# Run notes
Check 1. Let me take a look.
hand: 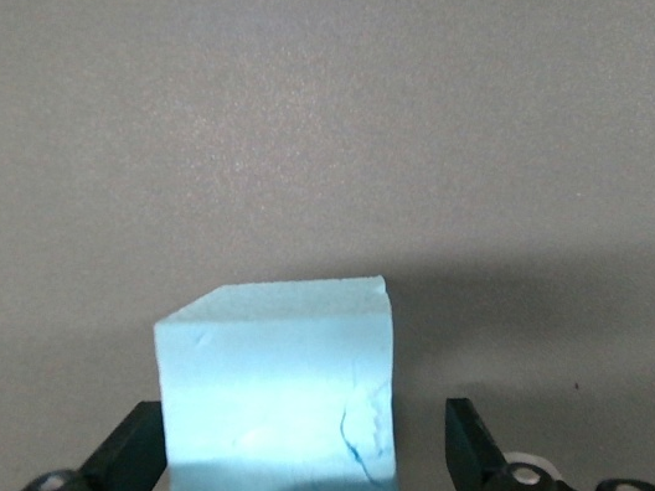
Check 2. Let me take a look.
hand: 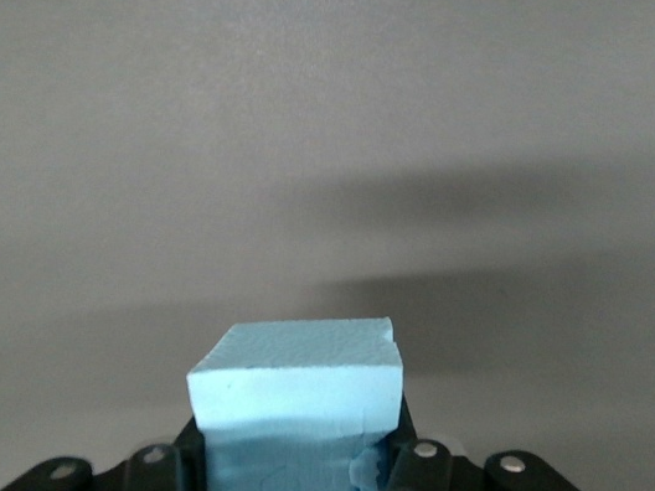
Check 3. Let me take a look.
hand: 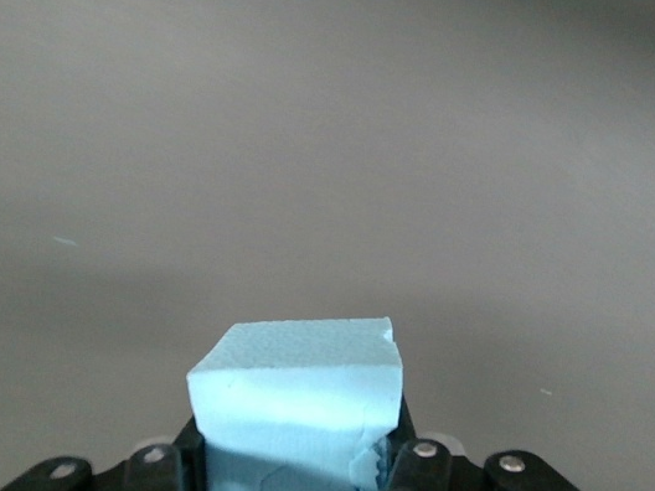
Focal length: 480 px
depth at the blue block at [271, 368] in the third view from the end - 11.0 centimetres
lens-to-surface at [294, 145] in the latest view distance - 37.9 centimetres
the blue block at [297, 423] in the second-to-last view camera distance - 12.3 centimetres
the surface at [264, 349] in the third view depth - 14.1 centimetres
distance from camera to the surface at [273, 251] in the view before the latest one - 27.7 centimetres
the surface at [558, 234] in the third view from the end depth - 15.7 centimetres
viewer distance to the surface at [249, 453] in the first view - 11.1 centimetres
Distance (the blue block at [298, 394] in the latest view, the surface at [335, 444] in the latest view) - 1.6 centimetres
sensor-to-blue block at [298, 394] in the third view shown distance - 12.1 centimetres
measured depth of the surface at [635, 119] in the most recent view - 38.4 centimetres
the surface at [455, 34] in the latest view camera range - 36.8 centimetres
